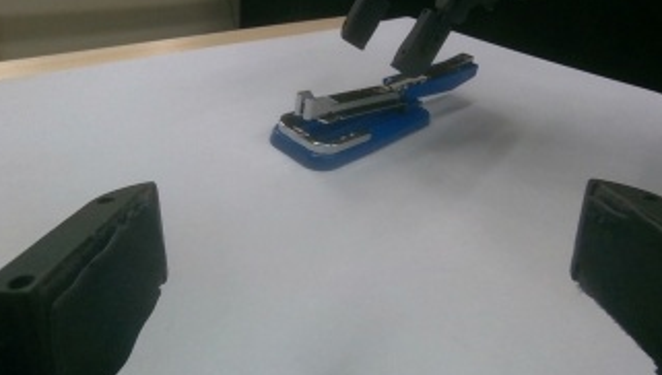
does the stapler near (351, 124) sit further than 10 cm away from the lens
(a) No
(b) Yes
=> b
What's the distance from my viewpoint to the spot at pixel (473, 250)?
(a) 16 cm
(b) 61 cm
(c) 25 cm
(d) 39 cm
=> c
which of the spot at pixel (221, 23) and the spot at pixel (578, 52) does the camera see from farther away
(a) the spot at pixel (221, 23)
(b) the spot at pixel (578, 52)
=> a
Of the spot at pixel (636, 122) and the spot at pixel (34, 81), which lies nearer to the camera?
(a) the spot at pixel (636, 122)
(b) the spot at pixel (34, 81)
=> b
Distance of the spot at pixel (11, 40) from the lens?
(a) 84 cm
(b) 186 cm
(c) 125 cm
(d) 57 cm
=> c
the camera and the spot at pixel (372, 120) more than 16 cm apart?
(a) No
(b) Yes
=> b
